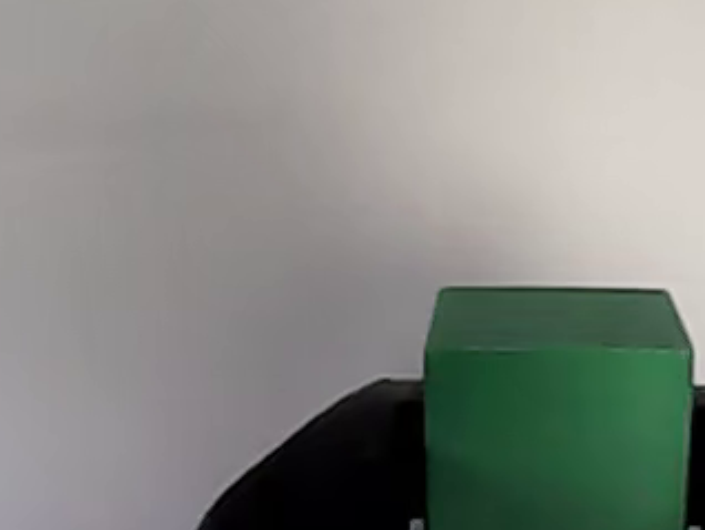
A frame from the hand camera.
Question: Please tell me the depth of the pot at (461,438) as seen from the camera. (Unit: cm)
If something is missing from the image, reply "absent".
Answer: absent

Question: what is distance of the green cubes at (559,433) to the camera
(Unit: cm)
If something is missing from the image, reply "absent".
Answer: 9.9 cm

